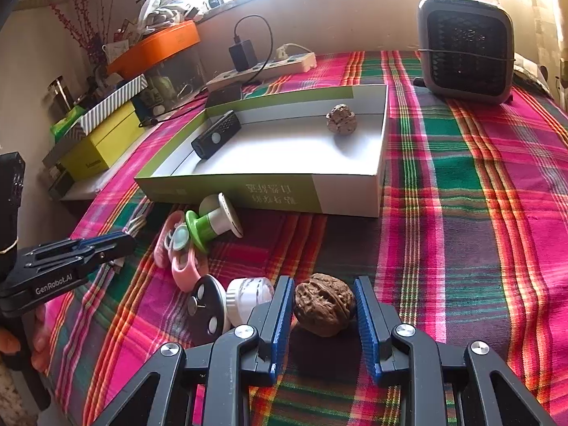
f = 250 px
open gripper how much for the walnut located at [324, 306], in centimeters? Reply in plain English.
The width of the walnut located at [324, 306] is 2.8 cm.
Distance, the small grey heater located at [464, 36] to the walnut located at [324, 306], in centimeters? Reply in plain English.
Going straight from the small grey heater located at [464, 36] to the walnut located at [324, 306] covers 29.6 cm.
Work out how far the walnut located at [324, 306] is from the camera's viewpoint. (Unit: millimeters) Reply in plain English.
The camera sees the walnut located at [324, 306] at a depth of 106 mm.
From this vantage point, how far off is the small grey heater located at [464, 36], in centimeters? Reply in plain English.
In camera coordinates, the small grey heater located at [464, 36] has a depth of 18.4 cm.
